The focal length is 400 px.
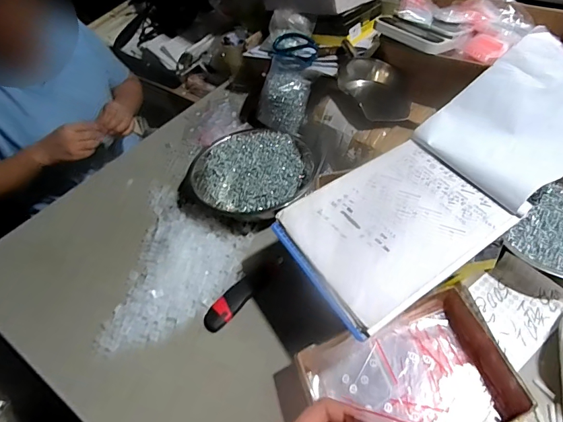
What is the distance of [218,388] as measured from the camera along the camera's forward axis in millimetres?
626

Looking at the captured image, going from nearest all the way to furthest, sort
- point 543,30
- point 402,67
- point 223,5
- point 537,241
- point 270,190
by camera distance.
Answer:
1. point 543,30
2. point 537,241
3. point 402,67
4. point 270,190
5. point 223,5

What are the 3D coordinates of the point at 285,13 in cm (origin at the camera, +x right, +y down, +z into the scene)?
(1.3, -46.9, 90.6)

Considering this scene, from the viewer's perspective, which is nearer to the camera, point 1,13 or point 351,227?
point 351,227

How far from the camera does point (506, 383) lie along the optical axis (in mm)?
497

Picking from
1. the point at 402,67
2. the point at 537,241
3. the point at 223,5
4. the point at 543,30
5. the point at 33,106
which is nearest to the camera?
the point at 543,30

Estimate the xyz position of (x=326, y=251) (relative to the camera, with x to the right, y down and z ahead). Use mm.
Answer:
(65, 52, 543)

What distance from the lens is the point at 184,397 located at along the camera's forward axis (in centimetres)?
62.4

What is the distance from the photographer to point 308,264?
541 millimetres

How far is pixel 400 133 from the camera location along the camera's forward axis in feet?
2.212

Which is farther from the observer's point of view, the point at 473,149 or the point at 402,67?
the point at 402,67

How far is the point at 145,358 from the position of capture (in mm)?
657

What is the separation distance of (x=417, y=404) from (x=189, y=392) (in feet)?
1.045

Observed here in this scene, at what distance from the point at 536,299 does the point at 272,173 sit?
1.675 feet

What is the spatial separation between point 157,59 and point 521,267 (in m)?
1.112

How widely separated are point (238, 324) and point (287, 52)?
0.600 m

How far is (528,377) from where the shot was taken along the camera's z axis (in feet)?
1.779

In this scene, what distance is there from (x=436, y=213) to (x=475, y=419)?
0.264m

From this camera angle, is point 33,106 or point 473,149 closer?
point 473,149

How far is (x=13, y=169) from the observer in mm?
929

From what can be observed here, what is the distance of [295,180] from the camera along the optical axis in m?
0.817

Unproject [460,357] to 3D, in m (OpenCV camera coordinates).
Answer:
(0.250, 0.200, 0.548)

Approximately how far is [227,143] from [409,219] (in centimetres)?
44.4
